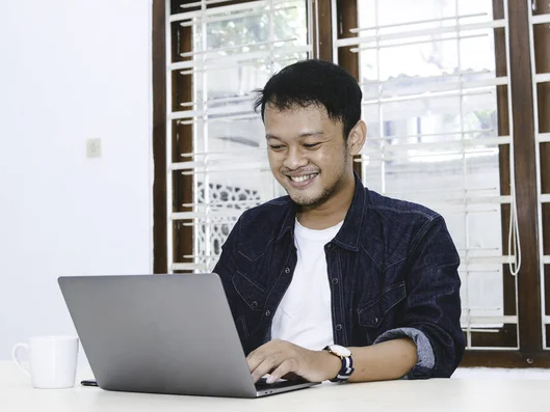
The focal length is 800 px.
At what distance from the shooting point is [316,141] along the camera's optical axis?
1707 mm

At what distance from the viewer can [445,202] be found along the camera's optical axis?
8.83ft

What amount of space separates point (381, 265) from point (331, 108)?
0.35 meters

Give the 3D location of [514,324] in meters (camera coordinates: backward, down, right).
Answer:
(-2.65, 0.39, 0.80)

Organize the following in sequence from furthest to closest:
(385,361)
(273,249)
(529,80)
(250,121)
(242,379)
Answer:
(250,121) > (529,80) > (273,249) > (385,361) > (242,379)

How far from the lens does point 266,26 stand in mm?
3140

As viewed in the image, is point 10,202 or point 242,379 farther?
point 10,202

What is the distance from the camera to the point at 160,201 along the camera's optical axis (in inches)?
126

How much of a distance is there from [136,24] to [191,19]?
23 centimetres

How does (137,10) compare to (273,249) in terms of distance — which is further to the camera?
(137,10)

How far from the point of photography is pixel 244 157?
10.3ft

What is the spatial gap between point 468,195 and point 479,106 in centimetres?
31

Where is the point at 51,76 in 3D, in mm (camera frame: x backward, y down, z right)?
(-3360, -549, -945)

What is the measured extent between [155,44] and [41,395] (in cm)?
223

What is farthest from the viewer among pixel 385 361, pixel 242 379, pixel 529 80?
pixel 529 80

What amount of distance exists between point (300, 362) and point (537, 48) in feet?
6.12

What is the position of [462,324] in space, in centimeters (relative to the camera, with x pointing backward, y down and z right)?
(-266, 40, 62)

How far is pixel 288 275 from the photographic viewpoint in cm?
176

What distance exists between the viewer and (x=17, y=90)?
135 inches

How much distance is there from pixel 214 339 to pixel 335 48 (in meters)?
2.03

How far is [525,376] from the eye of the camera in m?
2.58

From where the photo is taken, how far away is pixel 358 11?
3.00m

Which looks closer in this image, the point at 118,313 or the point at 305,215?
the point at 118,313
